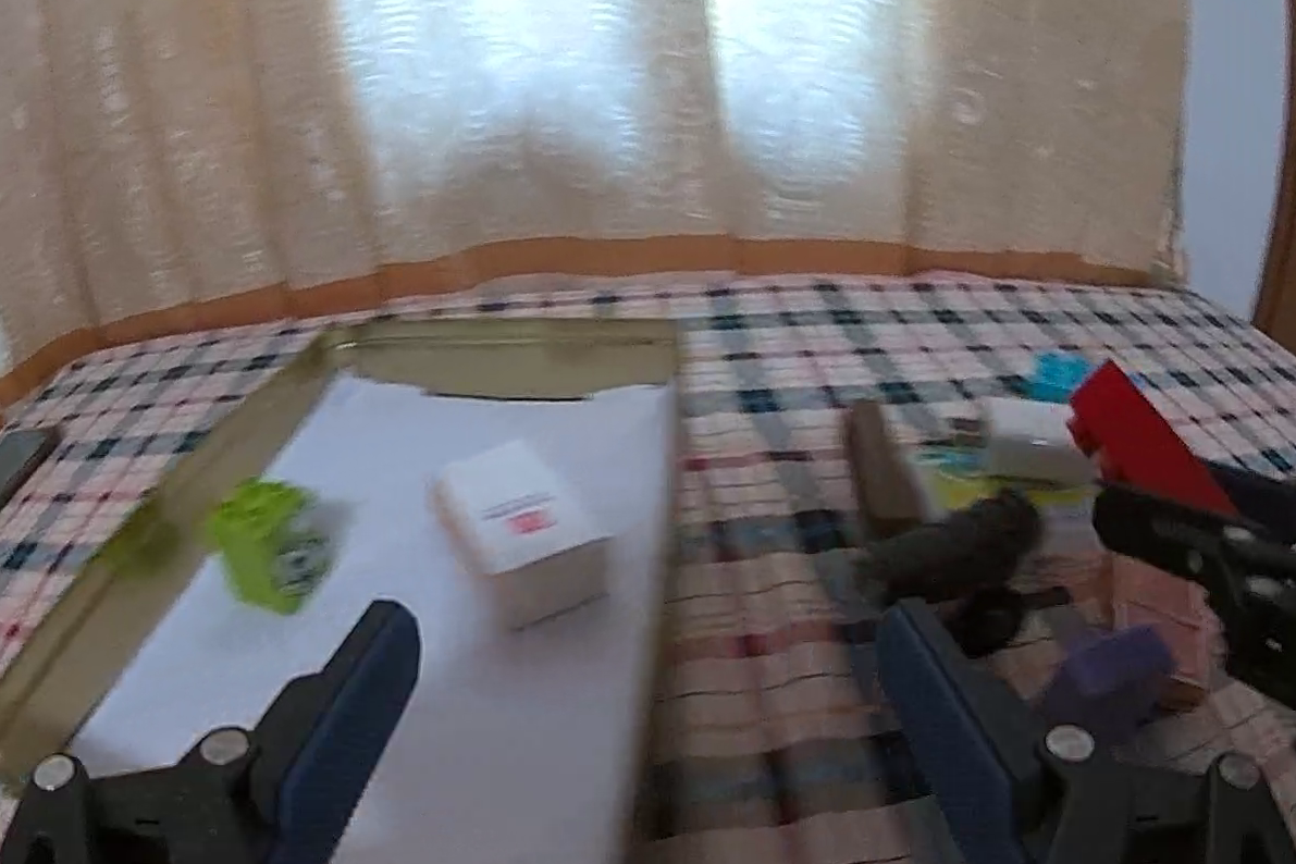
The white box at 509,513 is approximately 4.4 centimeters in width.
